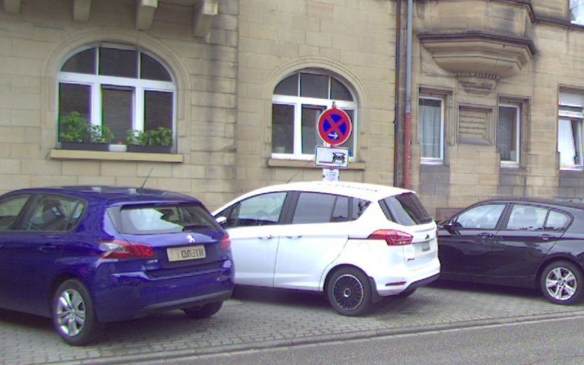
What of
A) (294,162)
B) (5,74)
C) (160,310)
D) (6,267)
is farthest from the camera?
(294,162)

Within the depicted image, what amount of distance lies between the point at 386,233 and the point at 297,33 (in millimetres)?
7376

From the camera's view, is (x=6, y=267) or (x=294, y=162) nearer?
(x=6, y=267)

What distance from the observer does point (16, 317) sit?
8.22 meters

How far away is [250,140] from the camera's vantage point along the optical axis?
14251mm

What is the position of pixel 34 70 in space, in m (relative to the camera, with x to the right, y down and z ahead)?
(-4.19, -1.80, 12.57)

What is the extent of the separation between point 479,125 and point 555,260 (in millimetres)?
7580

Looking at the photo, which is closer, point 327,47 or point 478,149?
point 327,47

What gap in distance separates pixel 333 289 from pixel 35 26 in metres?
7.27

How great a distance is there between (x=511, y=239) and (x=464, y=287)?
1.00 meters

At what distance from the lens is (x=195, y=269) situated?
24.3ft

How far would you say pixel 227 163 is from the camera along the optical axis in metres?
13.7

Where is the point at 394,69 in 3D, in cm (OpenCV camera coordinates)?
(233, -246, 1540)

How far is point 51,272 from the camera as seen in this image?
24.0 ft

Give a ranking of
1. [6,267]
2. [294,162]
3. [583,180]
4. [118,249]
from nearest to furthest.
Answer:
[118,249]
[6,267]
[294,162]
[583,180]

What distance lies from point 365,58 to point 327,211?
7.20 meters

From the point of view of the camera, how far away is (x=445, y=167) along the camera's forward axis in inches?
625

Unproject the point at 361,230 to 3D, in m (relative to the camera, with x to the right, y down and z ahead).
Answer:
(0.85, 0.57, 8.39)

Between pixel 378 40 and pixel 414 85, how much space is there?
1.33 m

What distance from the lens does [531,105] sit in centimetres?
1678

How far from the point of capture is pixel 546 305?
8868mm

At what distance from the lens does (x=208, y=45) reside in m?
13.6

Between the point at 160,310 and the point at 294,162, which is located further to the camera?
the point at 294,162
